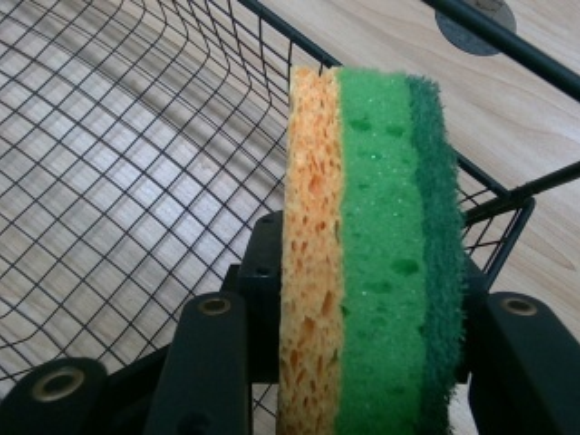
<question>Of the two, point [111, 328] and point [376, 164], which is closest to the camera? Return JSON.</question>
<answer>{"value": "point [376, 164]"}</answer>
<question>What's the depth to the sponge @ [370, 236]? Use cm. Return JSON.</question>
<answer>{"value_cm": 6.2}</answer>
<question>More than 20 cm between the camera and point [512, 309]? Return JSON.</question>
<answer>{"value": false}</answer>
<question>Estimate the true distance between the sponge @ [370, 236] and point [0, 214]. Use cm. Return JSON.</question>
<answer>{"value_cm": 17.7}</answer>
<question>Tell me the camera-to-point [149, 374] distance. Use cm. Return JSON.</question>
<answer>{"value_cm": 6.9}</answer>
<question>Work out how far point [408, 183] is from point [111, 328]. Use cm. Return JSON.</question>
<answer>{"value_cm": 14.8}</answer>
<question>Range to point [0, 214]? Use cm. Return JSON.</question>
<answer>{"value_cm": 17.4}</answer>
